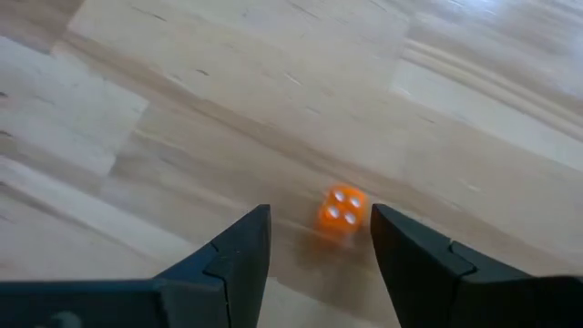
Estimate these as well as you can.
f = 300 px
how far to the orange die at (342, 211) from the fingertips ~0.7 centimetres
